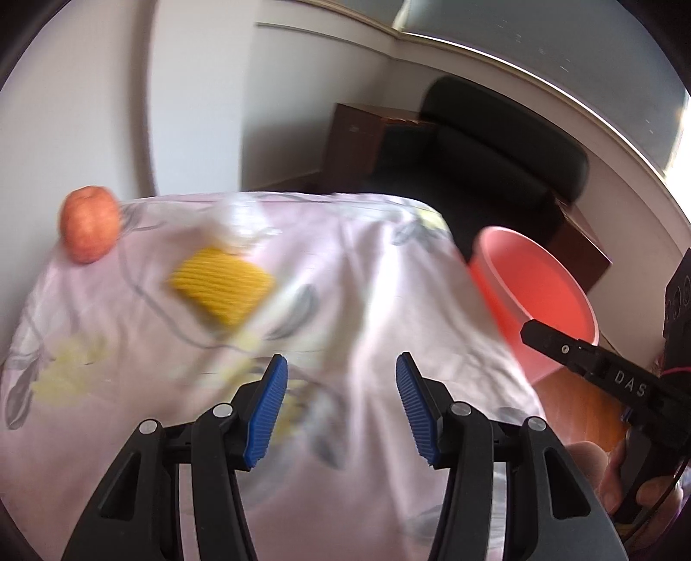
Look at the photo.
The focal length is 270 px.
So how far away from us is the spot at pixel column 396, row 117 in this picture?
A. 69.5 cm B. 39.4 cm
A. 69.5 cm
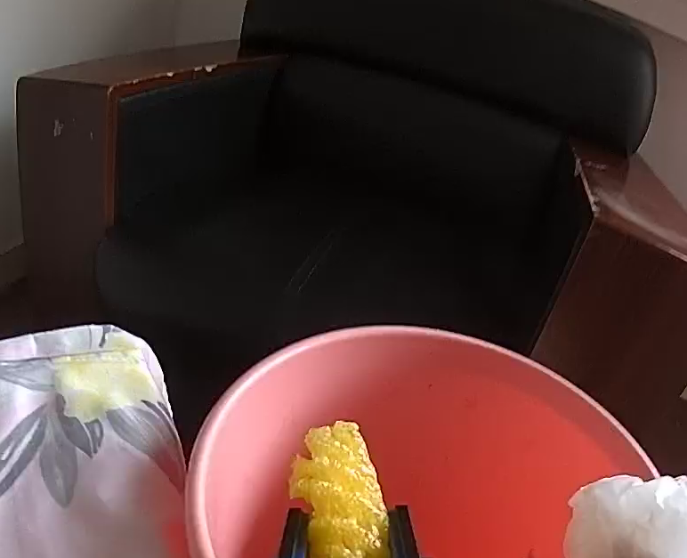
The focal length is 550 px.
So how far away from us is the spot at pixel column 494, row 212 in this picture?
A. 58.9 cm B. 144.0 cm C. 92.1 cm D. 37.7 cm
C. 92.1 cm
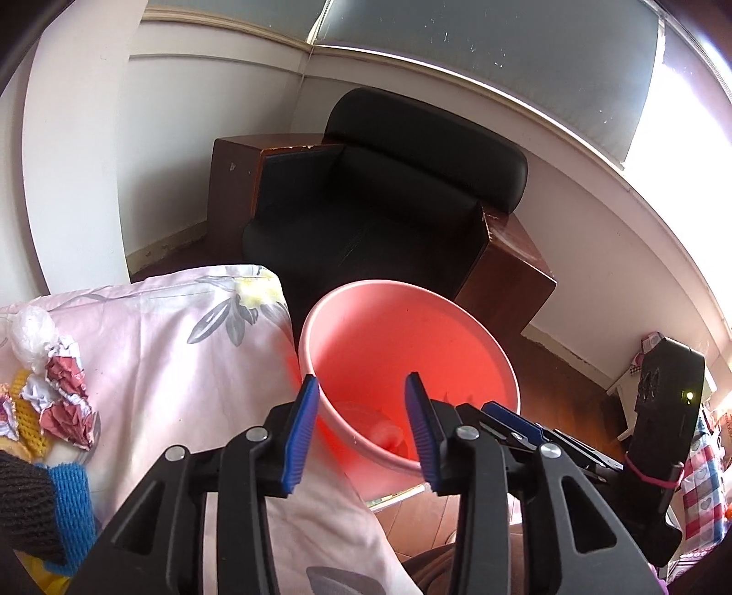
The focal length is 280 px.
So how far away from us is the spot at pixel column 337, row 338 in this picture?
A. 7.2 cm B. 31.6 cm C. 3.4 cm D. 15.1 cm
B. 31.6 cm
